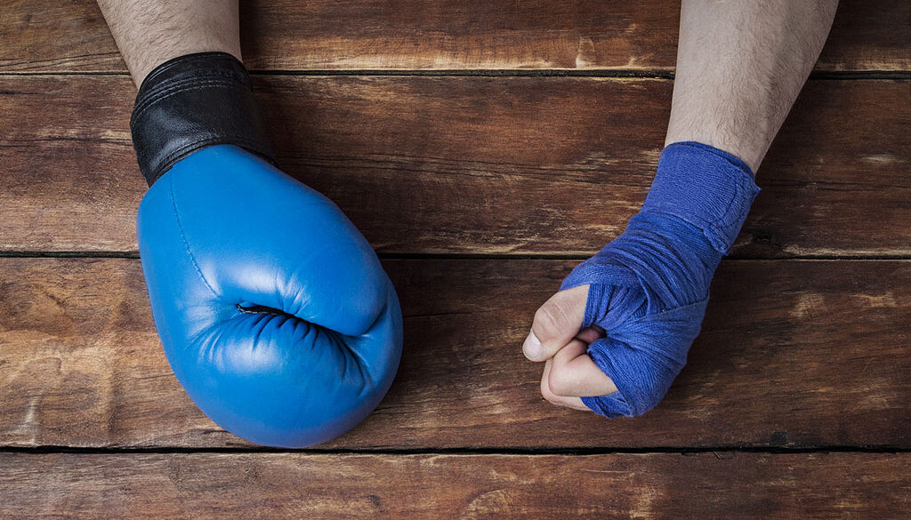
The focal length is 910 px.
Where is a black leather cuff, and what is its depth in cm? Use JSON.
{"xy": [195, 112], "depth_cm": 63.8}
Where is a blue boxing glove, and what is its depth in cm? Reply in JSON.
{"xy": [253, 268], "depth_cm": 56.9}
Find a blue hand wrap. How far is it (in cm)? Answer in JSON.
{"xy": [661, 273], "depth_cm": 62.7}
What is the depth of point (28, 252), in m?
0.717
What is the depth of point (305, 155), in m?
0.749
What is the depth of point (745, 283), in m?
0.717
